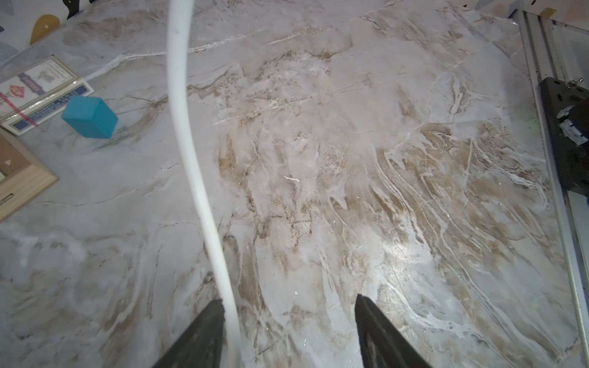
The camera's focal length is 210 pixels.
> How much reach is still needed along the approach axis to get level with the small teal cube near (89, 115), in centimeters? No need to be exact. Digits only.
16
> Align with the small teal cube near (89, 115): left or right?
left
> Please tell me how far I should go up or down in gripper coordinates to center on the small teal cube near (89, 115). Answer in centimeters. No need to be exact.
up: 6
